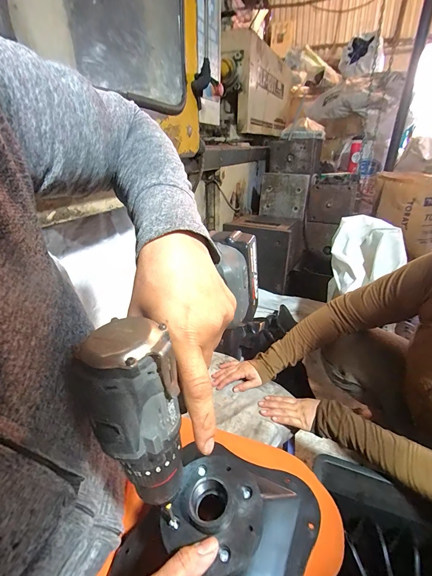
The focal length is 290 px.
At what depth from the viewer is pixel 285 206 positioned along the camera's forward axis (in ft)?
5.16

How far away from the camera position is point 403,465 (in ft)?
1.66

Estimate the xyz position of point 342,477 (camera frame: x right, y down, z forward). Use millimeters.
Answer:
(246, 369, 555)

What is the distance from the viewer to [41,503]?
166mm

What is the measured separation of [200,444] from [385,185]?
211.4 centimetres

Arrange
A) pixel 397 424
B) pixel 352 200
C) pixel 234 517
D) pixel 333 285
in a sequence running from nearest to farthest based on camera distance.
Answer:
pixel 234 517, pixel 397 424, pixel 333 285, pixel 352 200

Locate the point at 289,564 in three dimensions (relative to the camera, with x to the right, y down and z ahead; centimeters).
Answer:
(7.3, 27.5, 28.4)

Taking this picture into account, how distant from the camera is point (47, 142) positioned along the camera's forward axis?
22.8 centimetres

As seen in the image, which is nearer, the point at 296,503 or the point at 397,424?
the point at 296,503

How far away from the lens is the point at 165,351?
171 mm

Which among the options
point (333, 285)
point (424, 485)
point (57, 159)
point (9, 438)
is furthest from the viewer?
point (333, 285)

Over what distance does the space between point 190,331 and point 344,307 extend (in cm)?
57.9

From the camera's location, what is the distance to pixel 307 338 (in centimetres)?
71.2

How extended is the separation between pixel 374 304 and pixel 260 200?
1180 mm

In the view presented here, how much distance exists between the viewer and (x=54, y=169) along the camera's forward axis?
0.24 m

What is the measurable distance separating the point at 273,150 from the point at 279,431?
5.604ft

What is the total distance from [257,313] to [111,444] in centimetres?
138.3

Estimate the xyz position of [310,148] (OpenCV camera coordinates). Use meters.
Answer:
(0.579, -0.854, 1.743)

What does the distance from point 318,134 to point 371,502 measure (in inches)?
79.25

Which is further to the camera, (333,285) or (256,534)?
(333,285)

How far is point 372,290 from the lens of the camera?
633 mm

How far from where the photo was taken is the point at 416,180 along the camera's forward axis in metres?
1.66

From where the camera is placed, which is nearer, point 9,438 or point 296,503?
point 9,438
